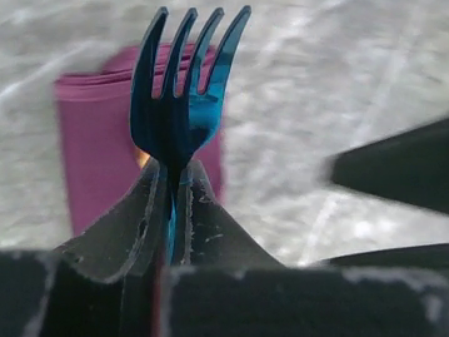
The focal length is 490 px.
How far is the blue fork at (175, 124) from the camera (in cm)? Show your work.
Physical size ≈ 2.3 cm
Opposite edges: (131, 113), (213, 135)
Size in the image = √((213 - 131)² + (135 - 113)²) = 85 px
Distance from the camera = focal length · physical size / size in the image = 490 · 2.3 / 85 = 13.3 cm
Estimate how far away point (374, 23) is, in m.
0.337
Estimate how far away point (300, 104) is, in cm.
32.2
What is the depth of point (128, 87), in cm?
23.4
